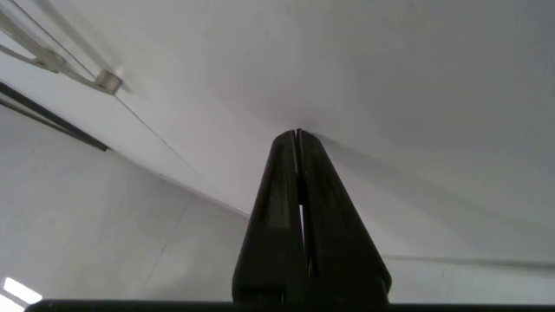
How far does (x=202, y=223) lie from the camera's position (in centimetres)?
85.3

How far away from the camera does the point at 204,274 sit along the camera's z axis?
813 mm

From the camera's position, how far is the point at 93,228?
0.854 meters

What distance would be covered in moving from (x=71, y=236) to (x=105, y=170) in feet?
0.710

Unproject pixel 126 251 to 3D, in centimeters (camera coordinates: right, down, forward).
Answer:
(-44.5, 28.5, 83.5)

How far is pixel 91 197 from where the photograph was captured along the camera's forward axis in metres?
0.881

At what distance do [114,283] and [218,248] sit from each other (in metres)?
0.313

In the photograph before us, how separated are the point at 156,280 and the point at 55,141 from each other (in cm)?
58.1

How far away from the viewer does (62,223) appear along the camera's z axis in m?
0.863

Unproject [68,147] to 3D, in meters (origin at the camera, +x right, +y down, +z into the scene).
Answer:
(-0.689, -0.026, 0.930)

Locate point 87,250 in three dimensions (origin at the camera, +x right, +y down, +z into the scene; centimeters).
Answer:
(-56.4, 28.5, 83.8)

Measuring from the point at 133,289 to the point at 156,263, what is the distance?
9.6 cm

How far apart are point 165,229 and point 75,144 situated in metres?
0.434

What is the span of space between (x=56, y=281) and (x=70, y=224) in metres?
0.163

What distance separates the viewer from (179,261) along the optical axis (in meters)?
0.822

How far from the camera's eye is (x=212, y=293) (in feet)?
2.630

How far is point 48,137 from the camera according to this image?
3.114 feet

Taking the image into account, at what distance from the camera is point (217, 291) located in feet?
2.637
